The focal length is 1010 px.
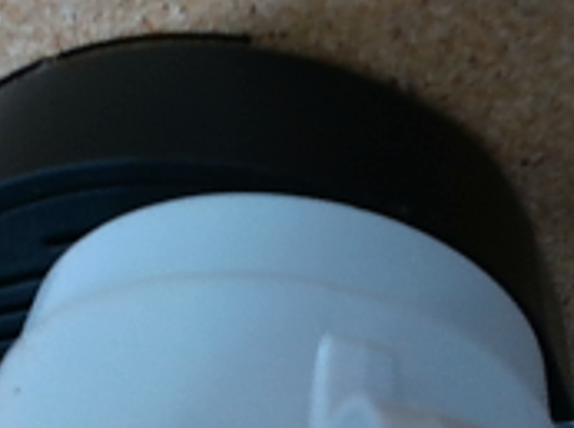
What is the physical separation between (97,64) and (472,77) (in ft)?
0.197

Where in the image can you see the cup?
[277, 393]

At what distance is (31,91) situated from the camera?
0.162m

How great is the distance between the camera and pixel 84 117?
0.493 feet

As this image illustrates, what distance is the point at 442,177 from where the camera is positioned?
156 millimetres

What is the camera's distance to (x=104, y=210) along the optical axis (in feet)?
0.486

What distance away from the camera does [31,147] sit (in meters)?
0.150

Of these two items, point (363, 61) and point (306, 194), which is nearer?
point (306, 194)

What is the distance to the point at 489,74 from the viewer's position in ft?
0.532

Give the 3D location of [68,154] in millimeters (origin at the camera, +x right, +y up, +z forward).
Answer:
(-31, 9, 145)

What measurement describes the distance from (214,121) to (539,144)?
0.059 meters

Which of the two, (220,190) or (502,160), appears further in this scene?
(502,160)

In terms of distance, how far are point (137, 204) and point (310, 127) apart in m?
0.028

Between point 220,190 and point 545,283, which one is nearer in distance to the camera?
point 220,190

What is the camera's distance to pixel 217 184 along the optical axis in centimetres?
14.2

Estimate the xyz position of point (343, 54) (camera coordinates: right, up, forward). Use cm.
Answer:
(0.9, 2.5, 16.1)

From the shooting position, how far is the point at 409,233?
0.462ft

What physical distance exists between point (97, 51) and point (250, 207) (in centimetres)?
4.4
